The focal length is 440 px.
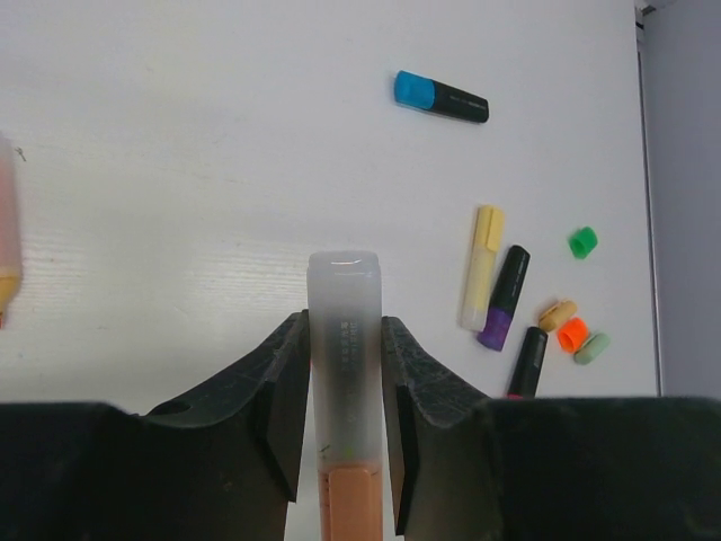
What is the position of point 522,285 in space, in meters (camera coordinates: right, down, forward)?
(0.158, 0.009, 0.439)

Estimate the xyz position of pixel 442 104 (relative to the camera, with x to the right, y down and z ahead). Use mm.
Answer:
(69, -152, 388)

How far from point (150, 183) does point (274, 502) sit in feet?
0.794

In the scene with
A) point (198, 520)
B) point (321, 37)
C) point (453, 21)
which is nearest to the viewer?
point (198, 520)

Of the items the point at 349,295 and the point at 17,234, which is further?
the point at 17,234

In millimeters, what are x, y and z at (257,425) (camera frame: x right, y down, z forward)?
(-18, 25, 73)

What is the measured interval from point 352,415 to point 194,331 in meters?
0.167

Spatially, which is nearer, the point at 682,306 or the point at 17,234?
the point at 17,234

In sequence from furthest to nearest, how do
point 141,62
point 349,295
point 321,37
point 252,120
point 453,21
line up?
point 453,21
point 321,37
point 252,120
point 141,62
point 349,295

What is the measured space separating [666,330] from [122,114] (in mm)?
682

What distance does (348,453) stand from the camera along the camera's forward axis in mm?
148

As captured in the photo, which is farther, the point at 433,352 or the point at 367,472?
the point at 433,352

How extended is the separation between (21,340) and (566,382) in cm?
46.1

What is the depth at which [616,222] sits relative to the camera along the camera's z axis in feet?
1.765

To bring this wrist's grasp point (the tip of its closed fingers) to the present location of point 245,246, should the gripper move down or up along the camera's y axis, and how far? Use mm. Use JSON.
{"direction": "up", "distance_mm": 37}

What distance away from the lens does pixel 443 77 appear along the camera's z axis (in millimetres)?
409

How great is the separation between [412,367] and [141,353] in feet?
0.720

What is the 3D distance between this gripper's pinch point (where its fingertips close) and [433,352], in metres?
0.237

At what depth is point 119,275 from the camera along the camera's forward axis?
0.259 m

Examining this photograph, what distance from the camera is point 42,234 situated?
0.241 metres

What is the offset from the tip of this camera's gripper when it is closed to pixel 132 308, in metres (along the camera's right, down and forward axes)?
(-0.132, 0.002, 0.111)

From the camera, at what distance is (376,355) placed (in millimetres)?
144

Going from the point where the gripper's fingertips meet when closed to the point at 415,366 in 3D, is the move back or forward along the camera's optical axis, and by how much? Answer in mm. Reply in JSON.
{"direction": "back", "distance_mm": 52}

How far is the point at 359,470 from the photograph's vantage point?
14.9 centimetres

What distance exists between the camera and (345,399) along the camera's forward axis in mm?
145

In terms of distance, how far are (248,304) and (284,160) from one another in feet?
0.353

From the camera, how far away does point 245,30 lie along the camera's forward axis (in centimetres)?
31.3
